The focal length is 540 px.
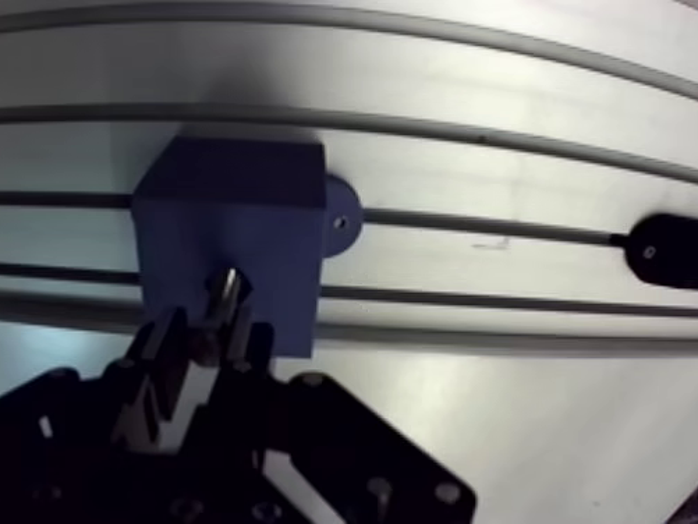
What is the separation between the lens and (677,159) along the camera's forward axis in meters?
0.265

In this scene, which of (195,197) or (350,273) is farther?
(350,273)

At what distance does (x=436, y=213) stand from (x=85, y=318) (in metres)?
0.216

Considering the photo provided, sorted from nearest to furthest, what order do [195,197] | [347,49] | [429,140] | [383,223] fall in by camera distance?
[195,197] < [347,49] < [429,140] < [383,223]

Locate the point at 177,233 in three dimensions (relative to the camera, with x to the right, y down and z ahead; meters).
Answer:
(-0.066, -0.011, 0.198)

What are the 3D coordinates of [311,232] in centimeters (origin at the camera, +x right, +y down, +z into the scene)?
(-1.4, -1.1, 20.2)

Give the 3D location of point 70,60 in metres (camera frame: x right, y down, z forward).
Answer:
(-0.133, -0.099, 0.220)

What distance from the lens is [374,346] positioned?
0.315 metres

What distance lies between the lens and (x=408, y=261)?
0.294m

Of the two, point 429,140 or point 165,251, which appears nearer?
point 165,251

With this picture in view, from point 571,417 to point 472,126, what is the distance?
9.28 inches

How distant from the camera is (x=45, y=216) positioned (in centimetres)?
26.5

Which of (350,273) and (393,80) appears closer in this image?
(393,80)

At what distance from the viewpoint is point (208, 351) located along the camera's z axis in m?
0.166

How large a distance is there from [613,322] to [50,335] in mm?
369

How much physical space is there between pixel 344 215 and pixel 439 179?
0.052m

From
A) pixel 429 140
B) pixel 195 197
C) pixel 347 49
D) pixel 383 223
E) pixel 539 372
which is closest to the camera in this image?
pixel 195 197

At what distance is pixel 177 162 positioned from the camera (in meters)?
0.220

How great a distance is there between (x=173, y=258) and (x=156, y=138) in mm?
78

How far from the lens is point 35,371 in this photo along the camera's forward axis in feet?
1.024

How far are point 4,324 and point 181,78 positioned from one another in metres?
0.198

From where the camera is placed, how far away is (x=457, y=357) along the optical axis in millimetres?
321

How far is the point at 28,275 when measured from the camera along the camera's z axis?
0.285 m
